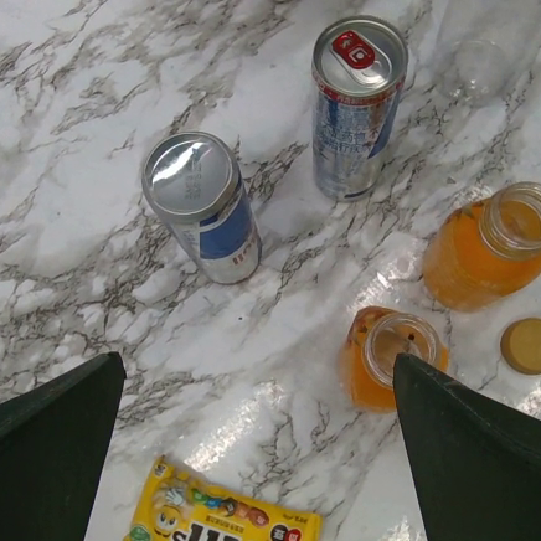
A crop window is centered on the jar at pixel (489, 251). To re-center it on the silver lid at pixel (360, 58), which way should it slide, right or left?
Left

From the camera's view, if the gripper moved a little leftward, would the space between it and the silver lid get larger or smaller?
Larger

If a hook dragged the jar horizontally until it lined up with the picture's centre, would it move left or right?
Left

